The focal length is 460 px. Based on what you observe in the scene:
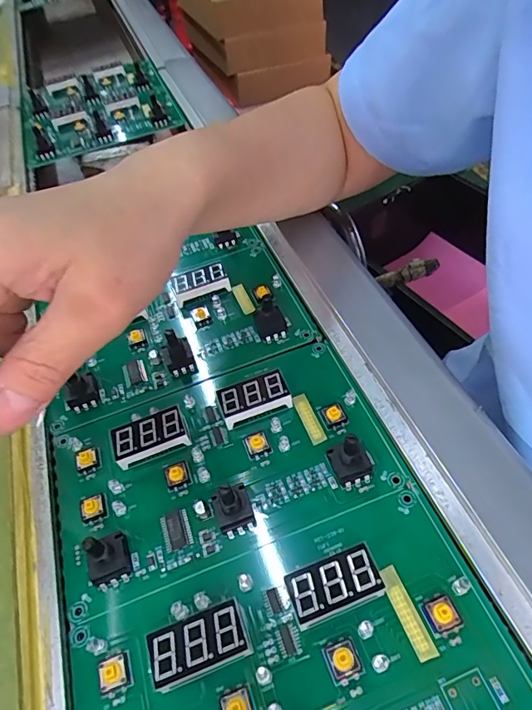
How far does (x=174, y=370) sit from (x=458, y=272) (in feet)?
4.192

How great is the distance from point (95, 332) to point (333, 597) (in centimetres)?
13.8

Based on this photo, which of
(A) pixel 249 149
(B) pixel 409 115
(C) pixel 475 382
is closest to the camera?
(A) pixel 249 149

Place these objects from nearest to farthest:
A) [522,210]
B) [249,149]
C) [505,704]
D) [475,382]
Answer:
[505,704], [522,210], [249,149], [475,382]

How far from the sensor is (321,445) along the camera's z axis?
9.43 inches

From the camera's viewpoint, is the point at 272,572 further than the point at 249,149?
No

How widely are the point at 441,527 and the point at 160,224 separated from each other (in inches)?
7.00

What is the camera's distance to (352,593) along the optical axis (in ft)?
0.608

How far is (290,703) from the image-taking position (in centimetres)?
17.4

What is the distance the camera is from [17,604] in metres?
0.195

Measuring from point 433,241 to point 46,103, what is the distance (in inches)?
46.08

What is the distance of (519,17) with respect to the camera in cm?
18.5

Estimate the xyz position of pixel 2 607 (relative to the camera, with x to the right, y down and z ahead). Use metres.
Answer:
(-0.111, 0.107, 0.195)

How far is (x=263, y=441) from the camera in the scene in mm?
239

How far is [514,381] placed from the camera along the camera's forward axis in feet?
0.784

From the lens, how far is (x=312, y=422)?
24.8cm

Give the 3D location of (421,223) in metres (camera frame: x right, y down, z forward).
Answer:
(0.473, -0.402, 1.406)

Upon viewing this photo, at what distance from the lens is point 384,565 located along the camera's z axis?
201mm

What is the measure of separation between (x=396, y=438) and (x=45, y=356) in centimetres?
16.5

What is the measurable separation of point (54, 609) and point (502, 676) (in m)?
0.183

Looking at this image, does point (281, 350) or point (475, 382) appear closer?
point (281, 350)

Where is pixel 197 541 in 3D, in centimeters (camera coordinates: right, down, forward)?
(-3.2, 8.7, 21.5)

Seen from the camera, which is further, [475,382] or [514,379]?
[475,382]
